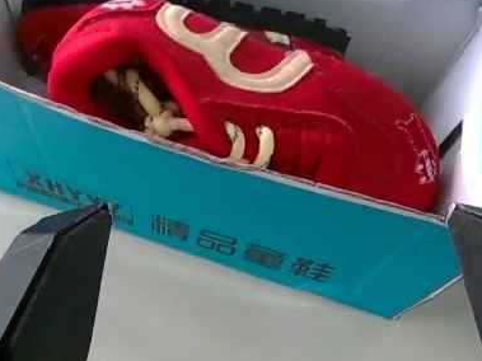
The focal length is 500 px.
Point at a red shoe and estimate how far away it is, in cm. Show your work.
Position in the image: (298, 112)
Opposite edges: (63, 41), (437, 149)
Apparent span = sqrt((437 - 63)^2 + (149 - 41)^2) = 389 px
True span ≈ 14.3 cm
Distance from the camera = focal length * true span / apparent span = 500 * 14.3 / 389 = 18.4 cm
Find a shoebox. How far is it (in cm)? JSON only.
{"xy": [425, 19], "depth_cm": 22.3}
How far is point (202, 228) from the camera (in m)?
0.18
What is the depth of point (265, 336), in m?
0.19
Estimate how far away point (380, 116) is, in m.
0.18
